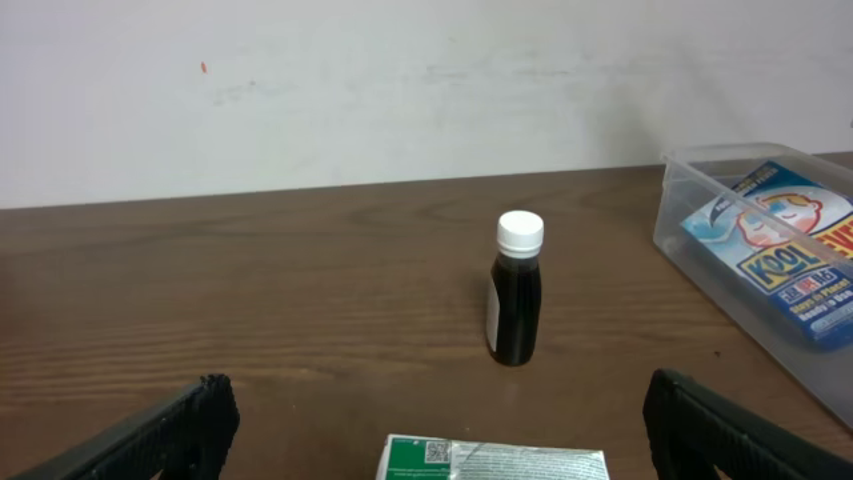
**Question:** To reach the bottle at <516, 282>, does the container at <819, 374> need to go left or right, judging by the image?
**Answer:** Left

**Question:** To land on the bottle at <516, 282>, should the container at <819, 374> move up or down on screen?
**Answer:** Up

